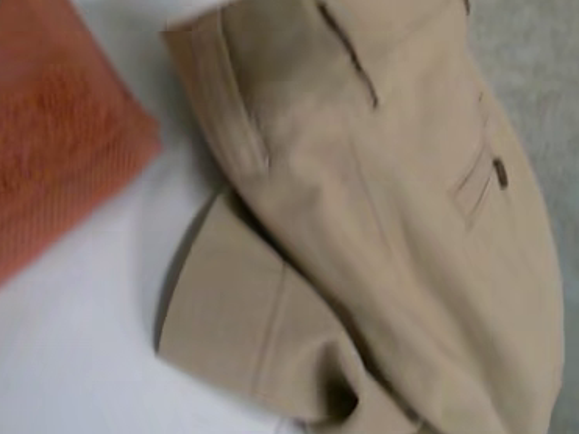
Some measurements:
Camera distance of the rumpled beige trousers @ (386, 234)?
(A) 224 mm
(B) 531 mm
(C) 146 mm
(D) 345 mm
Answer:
A
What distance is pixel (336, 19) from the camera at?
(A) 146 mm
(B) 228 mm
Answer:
B
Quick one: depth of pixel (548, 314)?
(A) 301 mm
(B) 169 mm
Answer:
A
